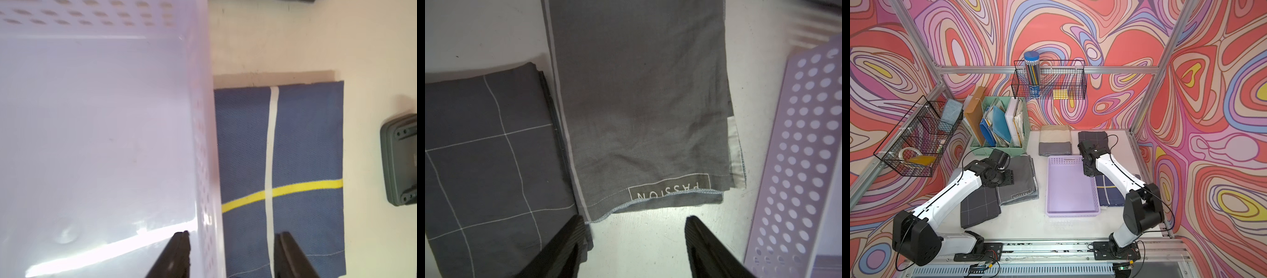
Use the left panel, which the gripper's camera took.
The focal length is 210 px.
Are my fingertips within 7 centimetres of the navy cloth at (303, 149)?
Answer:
No
